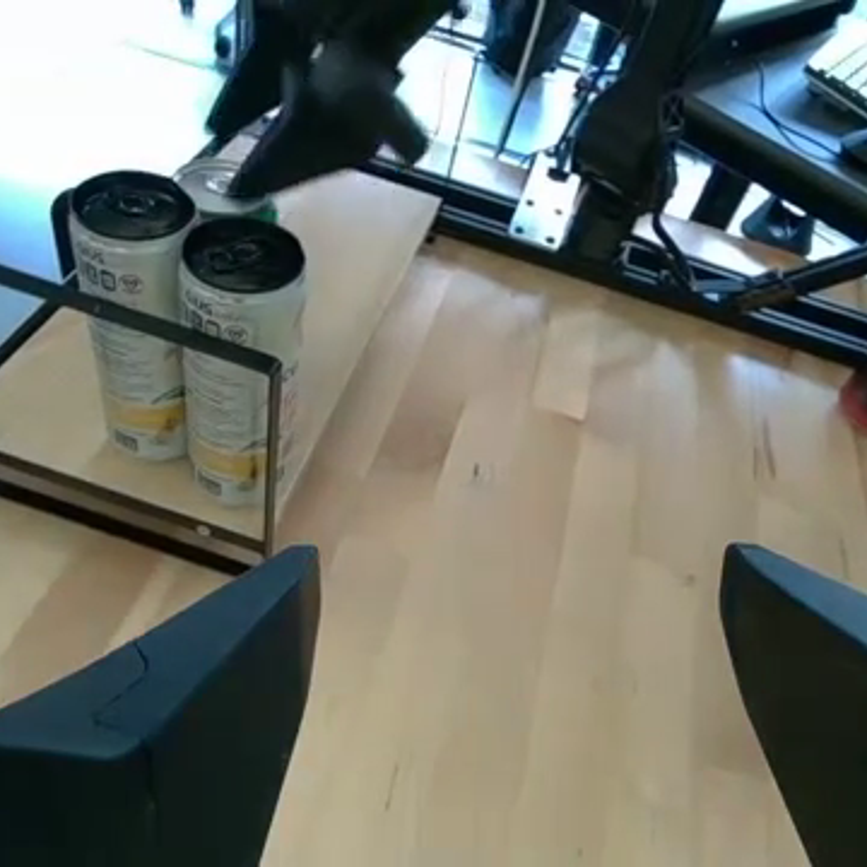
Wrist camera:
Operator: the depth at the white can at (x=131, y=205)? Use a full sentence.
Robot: From where the picture was taken, the white can at (x=131, y=205) is about 0.352 m away.
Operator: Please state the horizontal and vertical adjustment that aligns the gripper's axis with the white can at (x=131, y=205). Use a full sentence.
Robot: Depth aside, aligning with the white can at (x=131, y=205) needs a move of 0.151 m to the left and 0.036 m up.
